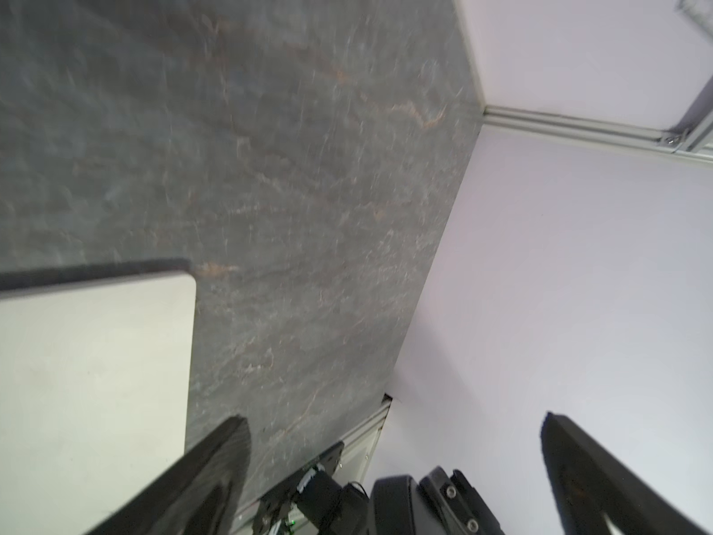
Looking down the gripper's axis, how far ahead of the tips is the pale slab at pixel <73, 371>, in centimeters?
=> About 7.5cm.
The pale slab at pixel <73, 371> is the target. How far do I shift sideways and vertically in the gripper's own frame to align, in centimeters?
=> Go 19.5cm to the left and 5.1cm down.
